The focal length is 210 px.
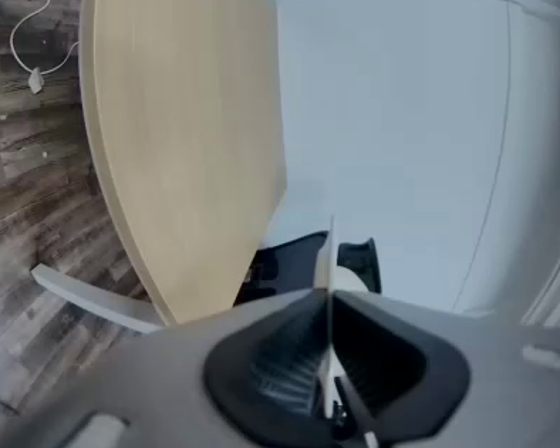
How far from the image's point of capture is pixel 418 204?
1.08m

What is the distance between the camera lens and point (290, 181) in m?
1.11

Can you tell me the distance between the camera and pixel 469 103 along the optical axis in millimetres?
784

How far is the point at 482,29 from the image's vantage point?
558 mm

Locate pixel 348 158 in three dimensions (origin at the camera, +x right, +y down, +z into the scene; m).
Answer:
(0.349, -0.332, 1.018)

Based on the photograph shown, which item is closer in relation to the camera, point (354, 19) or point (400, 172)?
point (354, 19)

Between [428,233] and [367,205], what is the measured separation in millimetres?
477

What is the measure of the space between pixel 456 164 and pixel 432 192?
0.23m

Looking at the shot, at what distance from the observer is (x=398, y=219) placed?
1.13 metres

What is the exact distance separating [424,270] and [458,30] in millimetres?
1530

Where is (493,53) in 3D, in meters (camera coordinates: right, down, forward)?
(1.210, -0.950, 0.608)

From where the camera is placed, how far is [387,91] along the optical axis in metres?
0.84

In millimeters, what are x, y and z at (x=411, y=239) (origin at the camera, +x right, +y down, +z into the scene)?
(804, 120, 1183)

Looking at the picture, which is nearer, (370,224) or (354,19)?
(354,19)

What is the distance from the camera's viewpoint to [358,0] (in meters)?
0.64

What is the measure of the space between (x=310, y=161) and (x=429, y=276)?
3.866ft

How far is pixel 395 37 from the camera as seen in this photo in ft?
2.30

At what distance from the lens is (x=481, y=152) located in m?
0.89

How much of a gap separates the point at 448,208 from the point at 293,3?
56.34 inches

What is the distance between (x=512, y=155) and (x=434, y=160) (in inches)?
25.56
